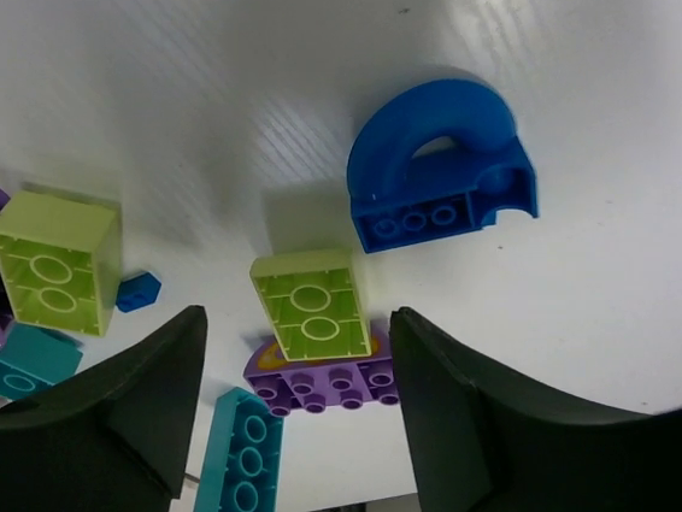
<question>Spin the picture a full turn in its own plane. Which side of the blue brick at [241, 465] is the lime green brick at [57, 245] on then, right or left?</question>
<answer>left</answer>
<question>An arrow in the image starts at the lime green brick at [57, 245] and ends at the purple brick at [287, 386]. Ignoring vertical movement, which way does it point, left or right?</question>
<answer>right</answer>
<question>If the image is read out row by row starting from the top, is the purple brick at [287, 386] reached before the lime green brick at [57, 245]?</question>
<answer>no</answer>
